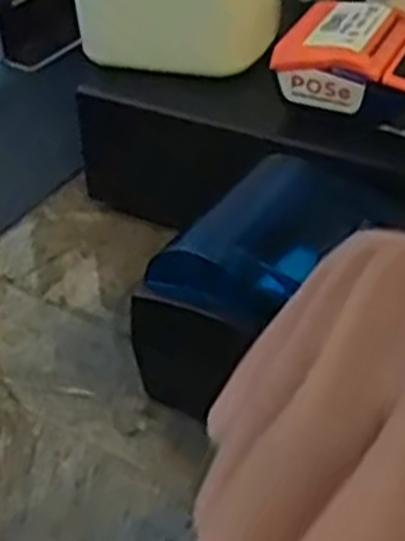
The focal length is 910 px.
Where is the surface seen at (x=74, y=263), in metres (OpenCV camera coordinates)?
(-0.087, -0.005, 0.612)

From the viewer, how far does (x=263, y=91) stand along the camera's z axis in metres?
0.543

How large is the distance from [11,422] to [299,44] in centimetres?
26.9

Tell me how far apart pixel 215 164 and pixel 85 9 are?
0.135 m

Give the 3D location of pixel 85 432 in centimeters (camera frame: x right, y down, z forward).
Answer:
(-6.4, 8.8, 50.0)

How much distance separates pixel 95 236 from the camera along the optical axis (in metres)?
0.629

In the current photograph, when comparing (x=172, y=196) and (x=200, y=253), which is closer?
(x=200, y=253)

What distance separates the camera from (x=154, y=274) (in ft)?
1.535

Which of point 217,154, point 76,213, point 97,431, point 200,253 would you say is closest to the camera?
point 200,253

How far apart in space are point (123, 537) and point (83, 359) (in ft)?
0.413

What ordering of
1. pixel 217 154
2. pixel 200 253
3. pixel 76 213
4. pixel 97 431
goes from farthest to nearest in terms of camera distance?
pixel 76 213 > pixel 217 154 > pixel 97 431 > pixel 200 253

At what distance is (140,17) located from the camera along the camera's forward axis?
1.886ft

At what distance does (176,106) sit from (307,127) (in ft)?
0.285

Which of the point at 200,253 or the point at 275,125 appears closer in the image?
the point at 200,253

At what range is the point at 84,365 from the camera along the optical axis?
540mm

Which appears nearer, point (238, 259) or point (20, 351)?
point (238, 259)

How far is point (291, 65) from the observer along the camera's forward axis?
0.522 m

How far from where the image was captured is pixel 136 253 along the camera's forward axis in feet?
2.007

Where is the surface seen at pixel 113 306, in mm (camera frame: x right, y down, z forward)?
(-56, 23, 570)

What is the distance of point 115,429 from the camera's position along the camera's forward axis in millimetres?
500

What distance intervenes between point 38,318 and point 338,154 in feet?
0.690

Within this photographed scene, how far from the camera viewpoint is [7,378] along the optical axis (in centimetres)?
52.8

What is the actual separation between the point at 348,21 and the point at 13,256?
0.268 m
